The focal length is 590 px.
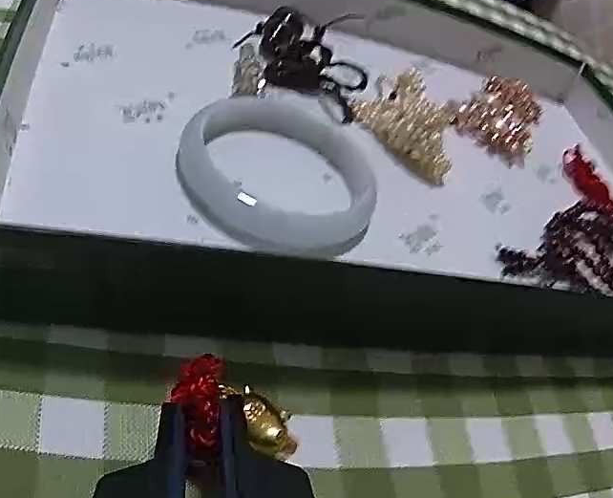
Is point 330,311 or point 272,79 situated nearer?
point 330,311

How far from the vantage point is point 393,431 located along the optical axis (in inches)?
5.92

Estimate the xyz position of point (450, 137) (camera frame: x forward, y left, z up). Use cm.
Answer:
(27.0, -6.9, 5.3)

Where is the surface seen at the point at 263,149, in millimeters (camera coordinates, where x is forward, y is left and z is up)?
(209, 15, 36)

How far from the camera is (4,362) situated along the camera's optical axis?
12.2cm

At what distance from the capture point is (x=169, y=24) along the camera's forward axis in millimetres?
252

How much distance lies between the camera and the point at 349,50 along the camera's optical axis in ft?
0.972

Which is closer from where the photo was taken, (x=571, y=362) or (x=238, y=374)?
(x=238, y=374)

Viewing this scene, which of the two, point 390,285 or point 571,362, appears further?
point 571,362

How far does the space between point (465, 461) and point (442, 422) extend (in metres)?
0.013

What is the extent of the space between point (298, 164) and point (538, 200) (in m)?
0.126

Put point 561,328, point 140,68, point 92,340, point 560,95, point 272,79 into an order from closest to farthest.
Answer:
point 92,340 → point 561,328 → point 140,68 → point 272,79 → point 560,95

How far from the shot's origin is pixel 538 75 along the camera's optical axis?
354 millimetres

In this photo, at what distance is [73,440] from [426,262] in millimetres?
130

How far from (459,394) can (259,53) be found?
172mm

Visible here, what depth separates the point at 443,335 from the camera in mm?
167

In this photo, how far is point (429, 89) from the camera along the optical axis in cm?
29.7

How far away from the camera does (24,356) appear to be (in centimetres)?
12.5

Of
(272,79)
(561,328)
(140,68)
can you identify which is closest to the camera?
(561,328)

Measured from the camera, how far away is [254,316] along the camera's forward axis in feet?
0.469

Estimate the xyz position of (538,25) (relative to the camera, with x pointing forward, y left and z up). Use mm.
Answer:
(567, -258, 238)

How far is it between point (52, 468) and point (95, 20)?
0.652 ft

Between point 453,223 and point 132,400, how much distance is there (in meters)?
0.142
